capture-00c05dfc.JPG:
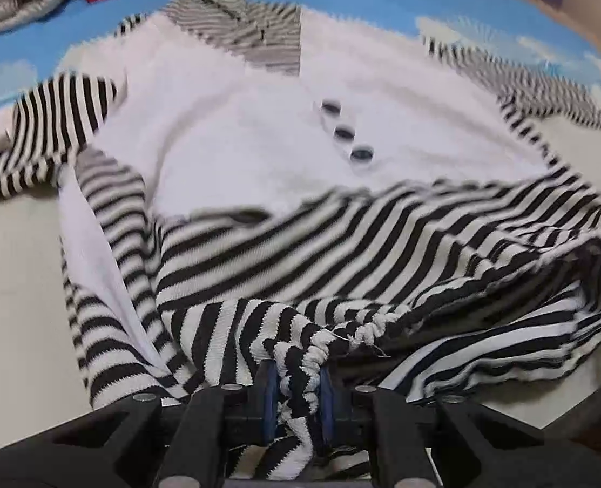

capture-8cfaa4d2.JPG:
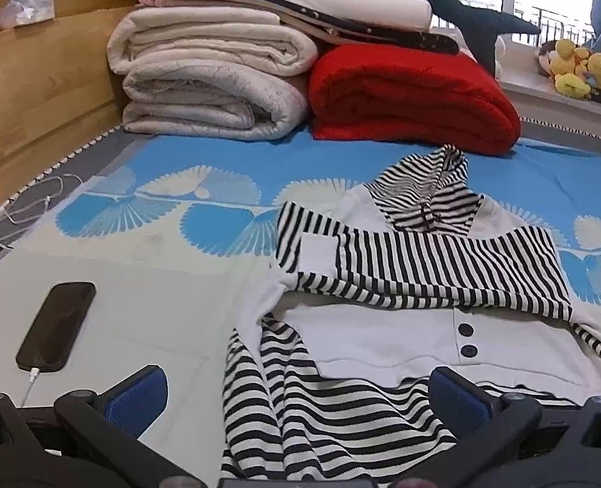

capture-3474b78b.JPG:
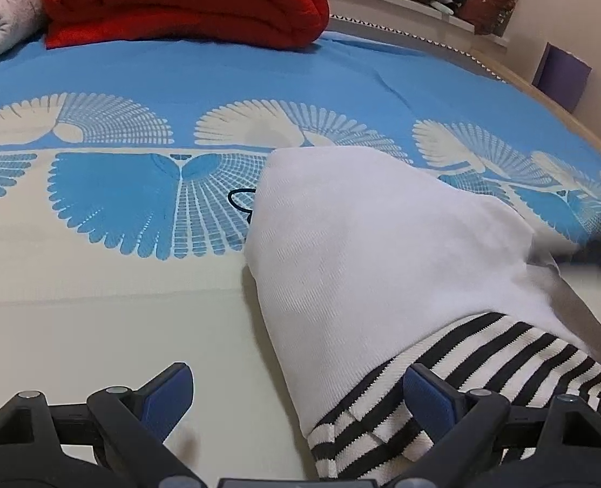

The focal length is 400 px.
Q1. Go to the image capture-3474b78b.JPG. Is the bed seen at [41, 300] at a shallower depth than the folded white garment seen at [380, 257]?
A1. no

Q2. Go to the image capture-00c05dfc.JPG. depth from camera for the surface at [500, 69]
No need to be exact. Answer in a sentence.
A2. The estimated depth of the surface at [500, 69] from the camera is 22 inches.

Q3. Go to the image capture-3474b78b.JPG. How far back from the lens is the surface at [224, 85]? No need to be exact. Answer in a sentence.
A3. The distance from the camera to the surface at [224, 85] is 22 inches.

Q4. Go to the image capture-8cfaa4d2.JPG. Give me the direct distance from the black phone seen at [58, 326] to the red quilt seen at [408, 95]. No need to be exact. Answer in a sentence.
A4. The estimated distance from the red quilt seen at [408, 95] to the black phone seen at [58, 326] is 36 inches.

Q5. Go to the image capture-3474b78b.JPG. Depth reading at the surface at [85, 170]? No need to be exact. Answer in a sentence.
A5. The surface at [85, 170] lies at roughly 14 inches from the camera.

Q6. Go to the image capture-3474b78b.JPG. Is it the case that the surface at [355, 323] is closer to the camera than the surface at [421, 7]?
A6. yes

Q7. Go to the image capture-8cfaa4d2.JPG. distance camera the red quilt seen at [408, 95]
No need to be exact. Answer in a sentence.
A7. As far as I can tell, the red quilt seen at [408, 95] is 38 inches from the camera.

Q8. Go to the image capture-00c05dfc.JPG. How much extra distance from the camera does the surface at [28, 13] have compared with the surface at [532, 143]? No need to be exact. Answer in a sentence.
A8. The distance from the camera to the surface at [28, 13] exceeds that to the surface at [532, 143] by 8 inches.

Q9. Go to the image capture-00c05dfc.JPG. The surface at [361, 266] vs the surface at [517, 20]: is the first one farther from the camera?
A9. no

